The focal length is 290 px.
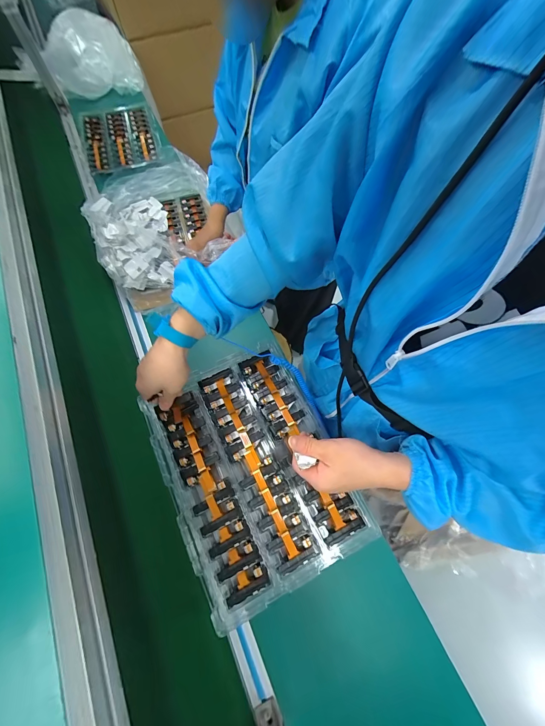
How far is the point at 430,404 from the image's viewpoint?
1.001 ft

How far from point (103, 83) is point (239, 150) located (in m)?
1.050

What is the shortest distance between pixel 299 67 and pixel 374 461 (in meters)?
0.577

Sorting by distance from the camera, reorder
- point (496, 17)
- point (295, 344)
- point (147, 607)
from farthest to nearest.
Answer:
point (295, 344) > point (147, 607) > point (496, 17)

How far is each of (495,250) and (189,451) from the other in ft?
1.558

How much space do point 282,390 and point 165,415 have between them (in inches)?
8.44

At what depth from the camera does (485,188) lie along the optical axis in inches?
7.27

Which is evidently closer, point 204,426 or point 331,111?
point 331,111

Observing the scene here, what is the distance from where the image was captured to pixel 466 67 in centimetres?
17.8

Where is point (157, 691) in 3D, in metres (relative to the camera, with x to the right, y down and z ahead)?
(-0.214, 0.613, 0.535)

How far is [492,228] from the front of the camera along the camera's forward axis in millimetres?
187

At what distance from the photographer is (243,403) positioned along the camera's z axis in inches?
20.79

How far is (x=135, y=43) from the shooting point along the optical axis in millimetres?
1238

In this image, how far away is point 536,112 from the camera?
15.7cm

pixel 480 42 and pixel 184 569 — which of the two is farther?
pixel 184 569

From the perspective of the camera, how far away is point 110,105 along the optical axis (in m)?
1.155

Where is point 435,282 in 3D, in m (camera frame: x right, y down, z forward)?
(0.130, -0.064, 0.229)

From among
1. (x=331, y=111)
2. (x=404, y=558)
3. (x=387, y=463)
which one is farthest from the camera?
(x=404, y=558)

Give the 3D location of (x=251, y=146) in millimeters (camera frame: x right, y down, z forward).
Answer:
(-44, -458, 606)

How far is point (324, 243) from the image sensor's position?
1.066ft

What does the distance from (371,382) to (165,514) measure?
656 millimetres

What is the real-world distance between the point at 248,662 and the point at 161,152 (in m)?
1.430

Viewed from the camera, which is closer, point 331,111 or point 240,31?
point 331,111
